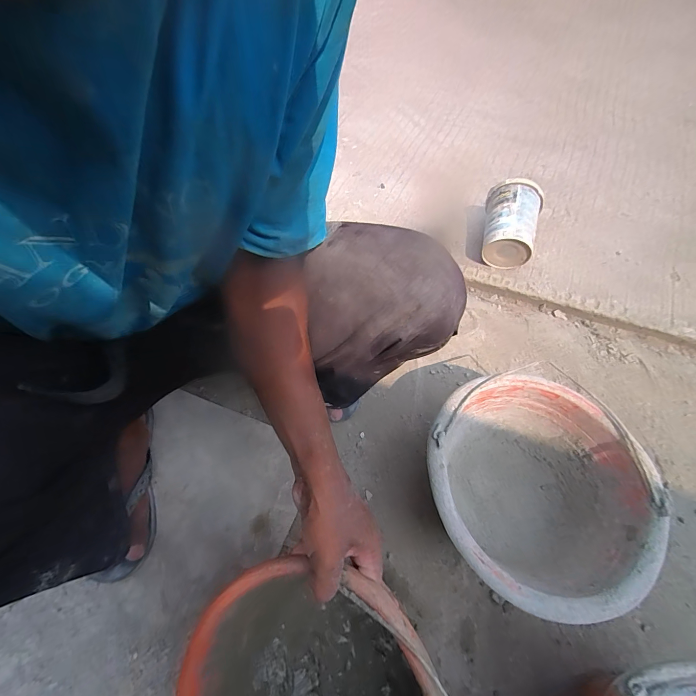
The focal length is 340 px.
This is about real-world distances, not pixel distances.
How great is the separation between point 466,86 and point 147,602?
1.52 m

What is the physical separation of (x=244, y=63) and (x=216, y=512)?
1.771 ft

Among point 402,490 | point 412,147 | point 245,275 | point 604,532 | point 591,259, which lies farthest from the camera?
point 412,147

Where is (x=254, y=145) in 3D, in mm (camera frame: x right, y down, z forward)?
(-57, -123, 206)

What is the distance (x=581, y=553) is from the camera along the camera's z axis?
0.41 metres

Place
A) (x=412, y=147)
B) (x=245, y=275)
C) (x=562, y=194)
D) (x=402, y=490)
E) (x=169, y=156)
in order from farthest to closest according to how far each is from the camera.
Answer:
(x=412, y=147) > (x=562, y=194) > (x=402, y=490) > (x=245, y=275) > (x=169, y=156)

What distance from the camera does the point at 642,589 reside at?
329 mm

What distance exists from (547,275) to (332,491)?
693mm

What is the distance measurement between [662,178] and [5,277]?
126.8 centimetres

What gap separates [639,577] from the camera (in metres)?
0.33

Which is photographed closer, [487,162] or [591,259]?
[591,259]

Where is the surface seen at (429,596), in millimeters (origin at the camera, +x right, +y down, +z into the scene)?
(110, 338, 460)

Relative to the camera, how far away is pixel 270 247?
0.29m

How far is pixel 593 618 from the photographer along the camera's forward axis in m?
0.32

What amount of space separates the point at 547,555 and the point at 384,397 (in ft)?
1.04

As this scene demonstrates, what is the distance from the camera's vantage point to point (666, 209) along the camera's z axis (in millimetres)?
836

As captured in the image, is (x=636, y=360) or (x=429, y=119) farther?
(x=429, y=119)

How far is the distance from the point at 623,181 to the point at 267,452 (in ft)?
3.56

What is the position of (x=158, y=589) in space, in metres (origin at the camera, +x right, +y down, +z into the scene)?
(-0.257, 0.328, 0.459)

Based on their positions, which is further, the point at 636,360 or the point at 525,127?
the point at 525,127

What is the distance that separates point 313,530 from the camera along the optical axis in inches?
11.30

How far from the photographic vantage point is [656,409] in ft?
1.93

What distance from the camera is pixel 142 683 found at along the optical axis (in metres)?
0.41
